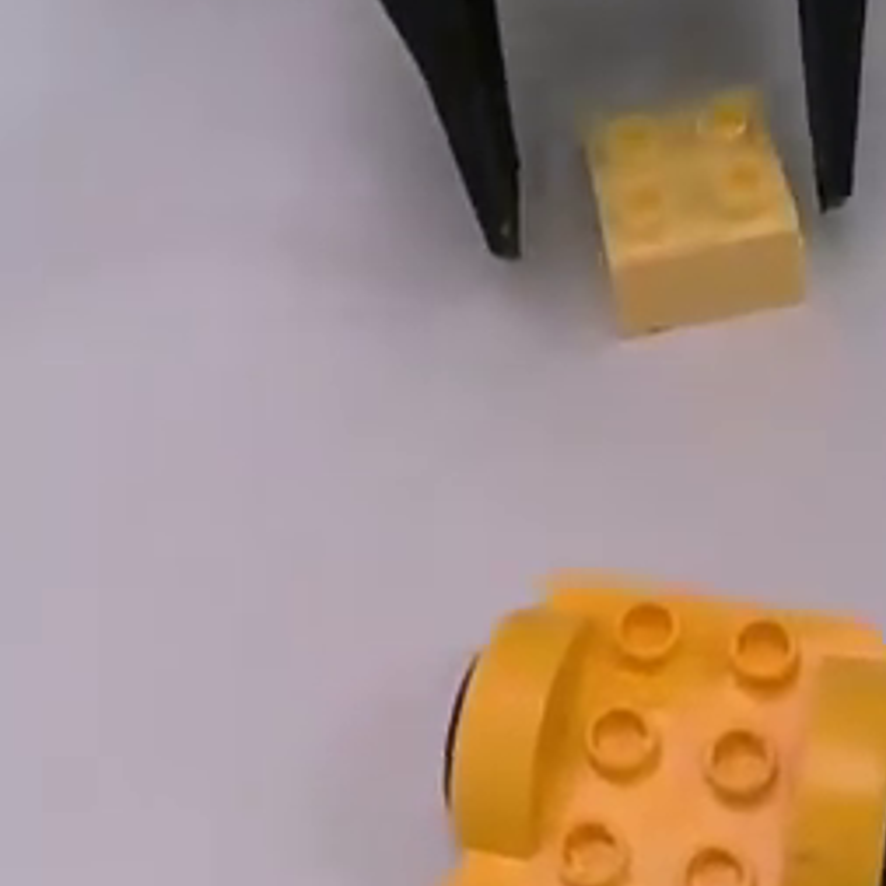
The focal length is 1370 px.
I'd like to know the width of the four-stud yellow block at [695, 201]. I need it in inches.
roughly 1.2 in

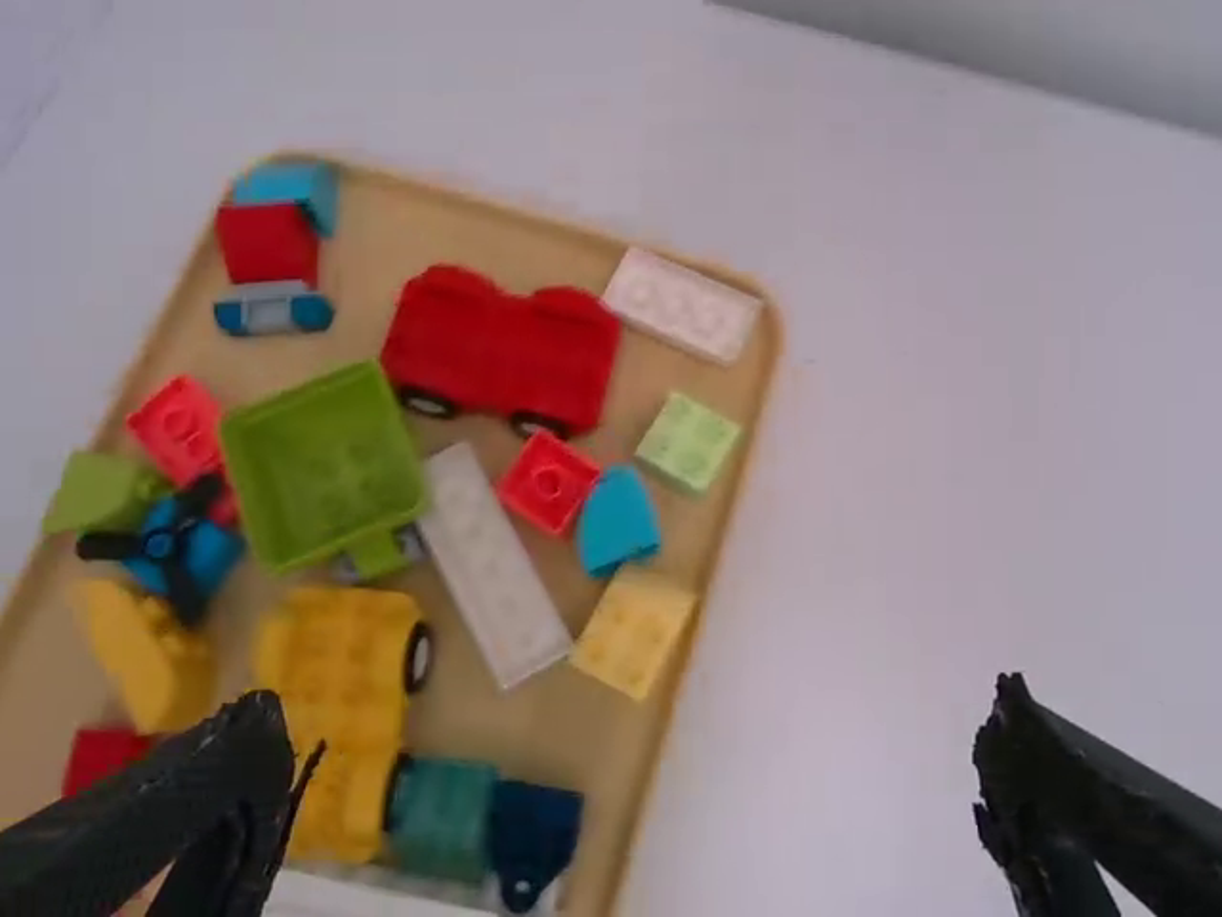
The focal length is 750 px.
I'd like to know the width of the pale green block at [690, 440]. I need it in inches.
roughly 1.3 in

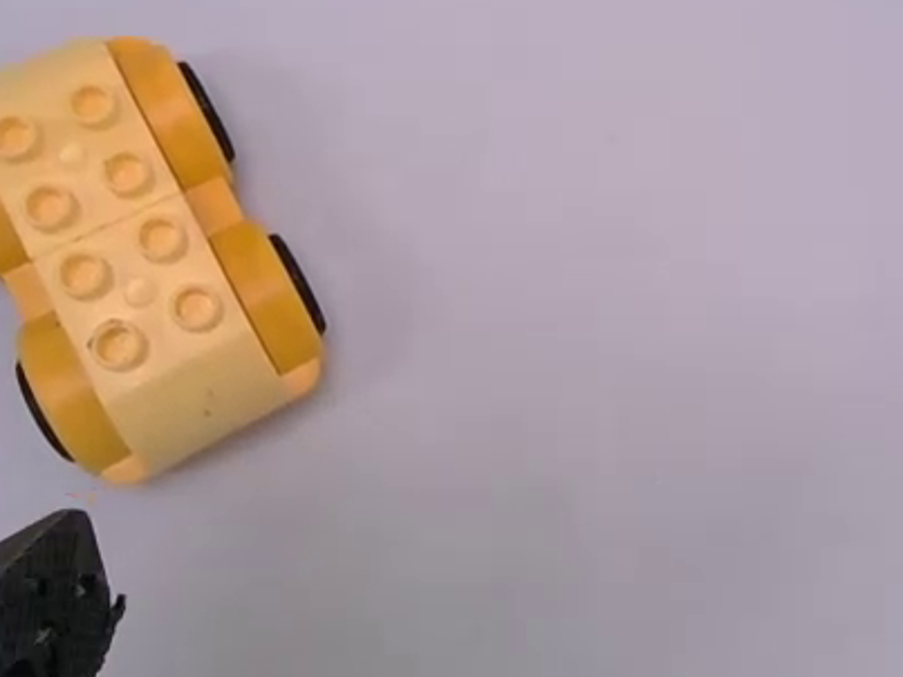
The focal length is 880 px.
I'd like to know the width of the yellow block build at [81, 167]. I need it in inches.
roughly 2.0 in

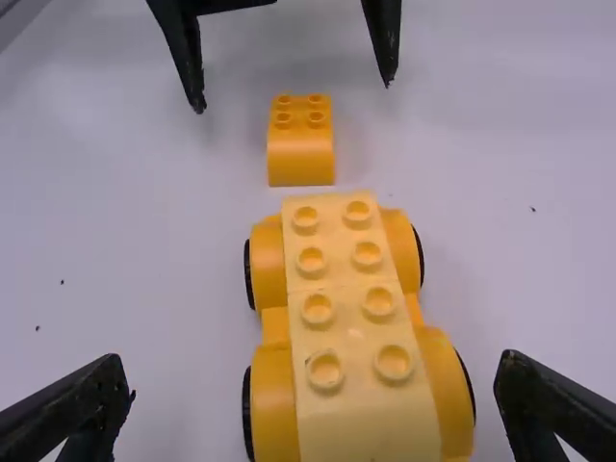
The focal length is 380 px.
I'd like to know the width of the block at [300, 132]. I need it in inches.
roughly 1.2 in

